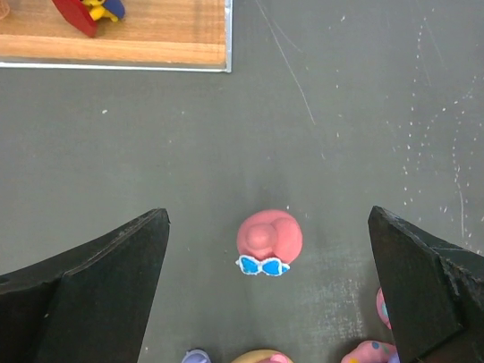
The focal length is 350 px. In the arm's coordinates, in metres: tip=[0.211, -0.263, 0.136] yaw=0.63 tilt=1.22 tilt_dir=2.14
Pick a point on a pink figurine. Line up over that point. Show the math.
Pink figurine: pixel (269, 238)
Where the gripper would land: (254, 237)
Offset right in the image: about 0.009 m
Offset up in the image: about 0.001 m
Image right, in the arm's axes = (cos(yaw), sin(yaw)) = (cos(0.63), sin(0.63)) = (0.808, 0.589)
Image up, in the arm's axes = (-sin(yaw), cos(yaw)) = (-0.589, 0.808)
Move = offset right * image right + offset up * image up = 0.009 * (0.808, 0.589) + 0.001 * (-0.589, 0.808) = (0.007, 0.006) m
Target = tip + move = (0.211, -0.263) + (0.007, 0.006) = (0.218, -0.257) m
Length of the move = sqrt(0.007^2 + 0.006^2) = 0.009 m
Lined up before the move (within 0.02 m)? 0.009 < 0.02, so yes
